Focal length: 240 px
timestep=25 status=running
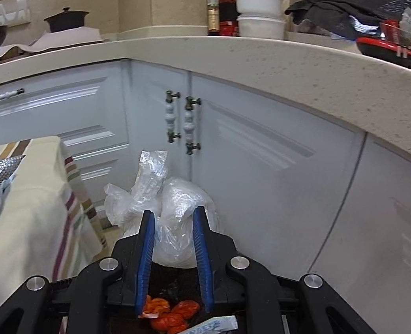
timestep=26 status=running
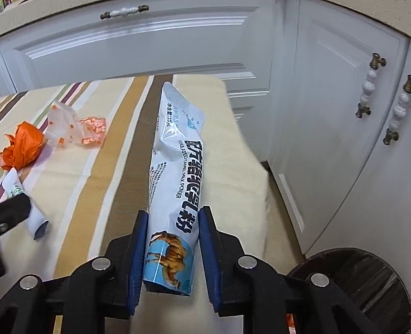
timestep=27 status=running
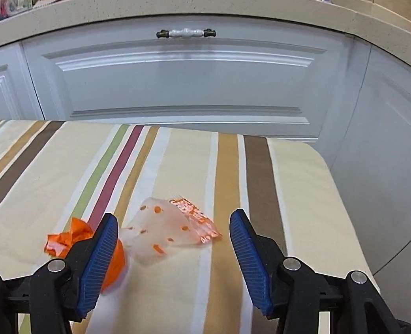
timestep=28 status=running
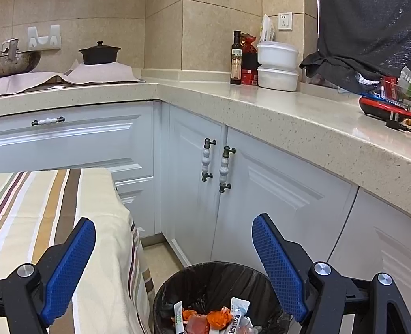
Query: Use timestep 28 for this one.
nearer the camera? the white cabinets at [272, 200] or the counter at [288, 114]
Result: Of the white cabinets at [272, 200] and the counter at [288, 114], the lower depth value goes to the counter.
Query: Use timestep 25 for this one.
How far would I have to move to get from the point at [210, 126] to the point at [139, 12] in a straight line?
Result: The straight-line distance between the point at [210, 126] and the point at [139, 12] is 730 mm.
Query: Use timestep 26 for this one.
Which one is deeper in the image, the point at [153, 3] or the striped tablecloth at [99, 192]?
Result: From the camera's viewpoint, the farther of the striped tablecloth at [99, 192] and the point at [153, 3] is the point at [153, 3].
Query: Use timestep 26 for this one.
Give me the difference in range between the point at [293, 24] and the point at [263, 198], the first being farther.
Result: The depth gap between the point at [263, 198] and the farther point at [293, 24] is 323 mm.
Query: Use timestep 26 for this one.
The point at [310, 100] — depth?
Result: The distance between the lens and the point at [310, 100] is 545 mm.
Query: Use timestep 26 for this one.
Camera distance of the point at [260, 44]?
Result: By my estimate, the point at [260, 44] is 597 mm from the camera.
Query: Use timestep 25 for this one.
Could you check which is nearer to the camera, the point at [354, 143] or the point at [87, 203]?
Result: When the point at [354, 143] and the point at [87, 203] are compared by distance to the camera, the closer is the point at [354, 143].
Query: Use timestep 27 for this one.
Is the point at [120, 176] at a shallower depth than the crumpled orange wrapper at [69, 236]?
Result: no
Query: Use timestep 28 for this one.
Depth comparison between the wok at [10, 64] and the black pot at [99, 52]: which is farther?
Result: Looking at the wok at [10, 64] and the black pot at [99, 52], the one further back is the black pot.
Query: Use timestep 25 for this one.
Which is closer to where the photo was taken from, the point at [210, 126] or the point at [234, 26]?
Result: Of the point at [234, 26] and the point at [210, 126], the one nearer the lens is the point at [210, 126].
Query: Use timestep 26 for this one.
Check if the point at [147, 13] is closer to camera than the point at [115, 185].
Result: no
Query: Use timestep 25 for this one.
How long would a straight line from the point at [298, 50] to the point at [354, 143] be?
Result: The 3D distance between the point at [298, 50] and the point at [354, 143] comes to 106 mm.
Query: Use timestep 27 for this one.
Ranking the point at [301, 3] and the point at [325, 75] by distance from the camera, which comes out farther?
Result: From the camera's viewpoint, the farther of the point at [301, 3] and the point at [325, 75] is the point at [325, 75].
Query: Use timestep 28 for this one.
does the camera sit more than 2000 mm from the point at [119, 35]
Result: no
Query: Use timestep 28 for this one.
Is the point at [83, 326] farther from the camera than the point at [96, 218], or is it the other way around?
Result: Of the point at [83, 326] and the point at [96, 218], the camera is farther from the point at [96, 218].
